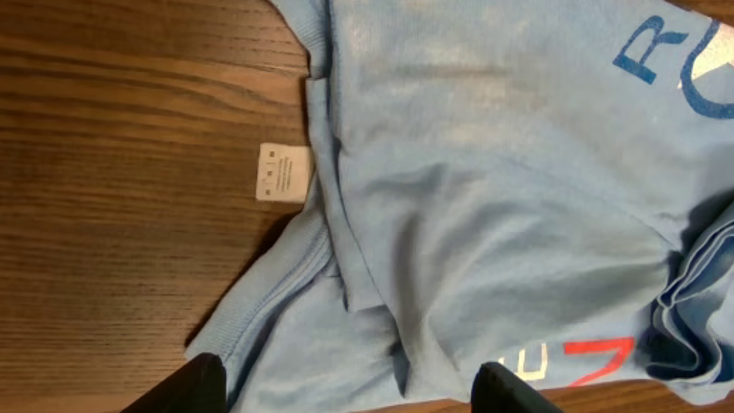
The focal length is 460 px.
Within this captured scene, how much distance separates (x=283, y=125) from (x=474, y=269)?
0.115 metres

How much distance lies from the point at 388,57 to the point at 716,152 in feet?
0.676

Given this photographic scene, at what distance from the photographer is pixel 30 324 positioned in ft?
0.645

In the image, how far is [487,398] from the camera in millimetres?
86

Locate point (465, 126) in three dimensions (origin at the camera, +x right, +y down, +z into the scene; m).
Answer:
(0.047, -0.038, 0.220)

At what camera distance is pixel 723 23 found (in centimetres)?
23.7

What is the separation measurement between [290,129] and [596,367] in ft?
0.823

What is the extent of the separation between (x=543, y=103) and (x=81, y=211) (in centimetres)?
21.5

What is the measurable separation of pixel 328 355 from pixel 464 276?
0.083 m

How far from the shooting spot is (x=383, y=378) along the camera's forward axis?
0.842 ft

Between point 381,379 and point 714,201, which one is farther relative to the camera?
point 714,201

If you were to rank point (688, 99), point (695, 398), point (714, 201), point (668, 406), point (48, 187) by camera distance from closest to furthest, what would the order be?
point (48, 187) < point (688, 99) < point (714, 201) < point (695, 398) < point (668, 406)

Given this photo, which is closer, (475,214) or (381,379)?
(475,214)

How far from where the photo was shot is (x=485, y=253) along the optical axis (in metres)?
0.231

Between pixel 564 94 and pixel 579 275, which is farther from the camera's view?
pixel 579 275

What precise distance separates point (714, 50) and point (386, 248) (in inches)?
7.77

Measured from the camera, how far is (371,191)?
217mm

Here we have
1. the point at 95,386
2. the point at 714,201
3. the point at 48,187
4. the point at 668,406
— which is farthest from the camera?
the point at 668,406

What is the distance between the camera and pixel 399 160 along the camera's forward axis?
0.217m

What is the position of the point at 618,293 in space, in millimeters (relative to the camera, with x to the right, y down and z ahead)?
(141, 49, 259)

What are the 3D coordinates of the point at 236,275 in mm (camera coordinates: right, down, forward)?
(-62, 32, 215)

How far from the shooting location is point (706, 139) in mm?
262

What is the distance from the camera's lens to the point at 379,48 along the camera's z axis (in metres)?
0.196
